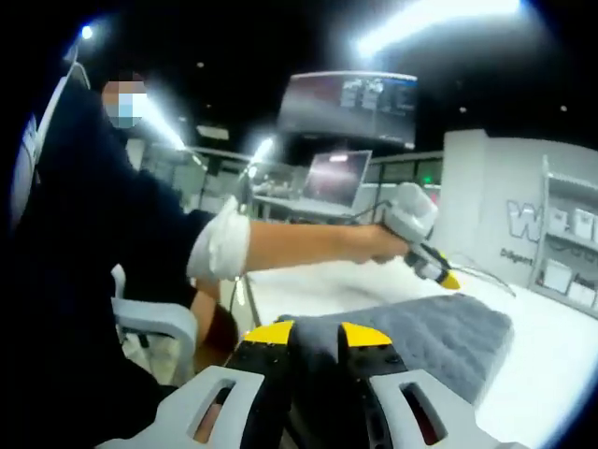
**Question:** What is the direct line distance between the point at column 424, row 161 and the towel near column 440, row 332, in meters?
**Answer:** about 4.0 metres

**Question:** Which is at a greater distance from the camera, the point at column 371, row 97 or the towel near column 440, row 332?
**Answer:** the point at column 371, row 97

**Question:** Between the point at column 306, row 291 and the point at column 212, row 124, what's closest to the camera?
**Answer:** the point at column 306, row 291

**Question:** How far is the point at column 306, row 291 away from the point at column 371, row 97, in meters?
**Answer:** about 0.8 metres

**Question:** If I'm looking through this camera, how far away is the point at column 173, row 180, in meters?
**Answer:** about 3.9 metres

